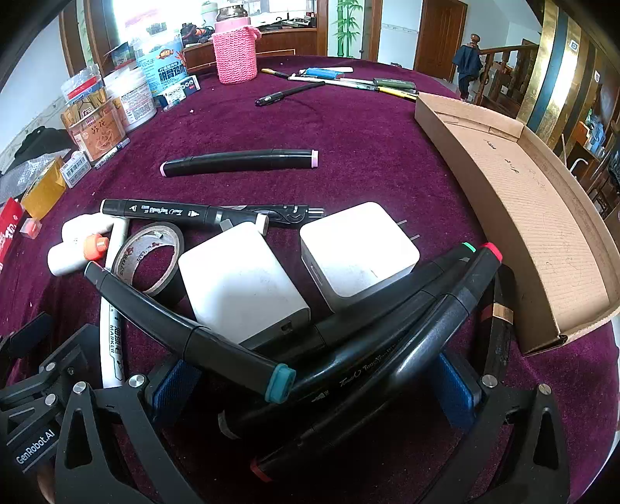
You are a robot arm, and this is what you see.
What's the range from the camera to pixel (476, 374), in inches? ~2.6 inches
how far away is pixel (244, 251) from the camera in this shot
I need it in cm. ~10.8 centimeters
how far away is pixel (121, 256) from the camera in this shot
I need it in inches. ~4.6 inches
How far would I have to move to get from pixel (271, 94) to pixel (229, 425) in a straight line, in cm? ~35.8 centimeters
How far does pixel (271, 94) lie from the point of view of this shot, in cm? ~27.0 centimeters
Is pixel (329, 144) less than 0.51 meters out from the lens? Yes
